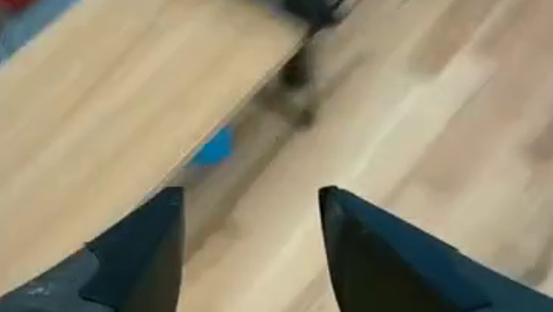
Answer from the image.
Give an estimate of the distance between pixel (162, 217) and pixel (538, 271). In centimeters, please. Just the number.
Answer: 42.9
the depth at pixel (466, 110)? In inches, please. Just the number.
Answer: 20.1
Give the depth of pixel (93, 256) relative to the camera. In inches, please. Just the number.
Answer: 2.8
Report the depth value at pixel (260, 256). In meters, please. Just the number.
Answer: 0.465
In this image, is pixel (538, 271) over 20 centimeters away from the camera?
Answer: Yes.
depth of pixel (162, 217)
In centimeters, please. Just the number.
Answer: 8.8
